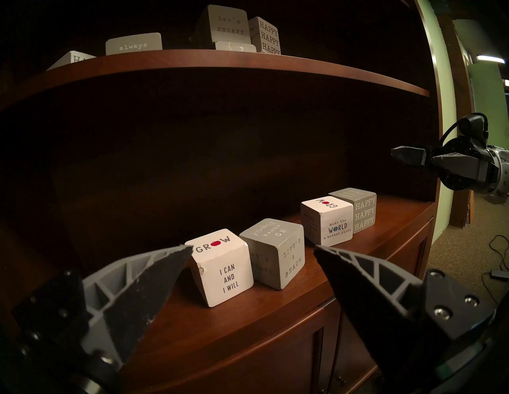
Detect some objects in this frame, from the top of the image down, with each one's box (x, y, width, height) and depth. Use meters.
- white block: [189, 5, 62, 44]; 0.279 m
- white block: [248, 17, 33, 38]; 0.342 m
- white block: [105, 33, 57, 22]; 0.212 m
- white block: [215, 41, 42, 12]; 0.296 m
- gray block: [329, 188, 47, 46]; 0.382 m
- white block: [301, 196, 53, 50]; 0.348 m
- white block: [239, 218, 66, 72]; 0.257 m
- white block: [185, 229, 69, 78]; 0.257 m

